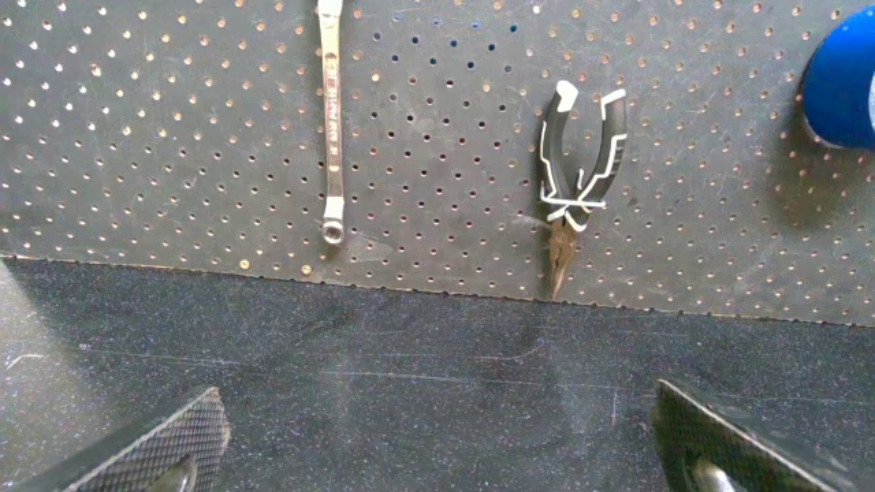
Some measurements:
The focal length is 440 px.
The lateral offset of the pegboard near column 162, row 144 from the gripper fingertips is 22 cm left.
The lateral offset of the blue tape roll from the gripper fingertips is 25 cm right.
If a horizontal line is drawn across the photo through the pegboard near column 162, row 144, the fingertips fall below it.
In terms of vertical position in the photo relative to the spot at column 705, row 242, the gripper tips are further down.
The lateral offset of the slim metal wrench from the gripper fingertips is 8 cm left.
